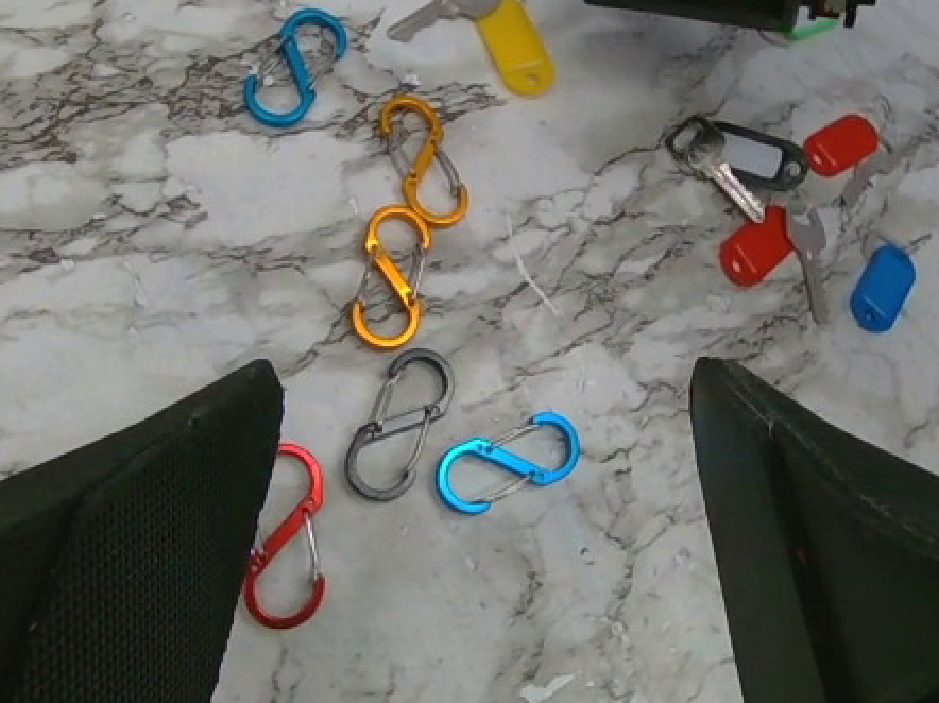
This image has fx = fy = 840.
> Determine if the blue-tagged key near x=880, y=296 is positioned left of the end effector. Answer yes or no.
no
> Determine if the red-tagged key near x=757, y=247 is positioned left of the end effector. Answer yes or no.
no
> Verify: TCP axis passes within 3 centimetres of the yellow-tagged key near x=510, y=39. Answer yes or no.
no
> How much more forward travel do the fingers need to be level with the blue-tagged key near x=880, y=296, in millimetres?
142 millimetres
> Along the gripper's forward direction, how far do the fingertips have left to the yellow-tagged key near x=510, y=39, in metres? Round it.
0.21 metres
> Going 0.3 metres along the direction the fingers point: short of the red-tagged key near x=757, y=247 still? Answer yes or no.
no
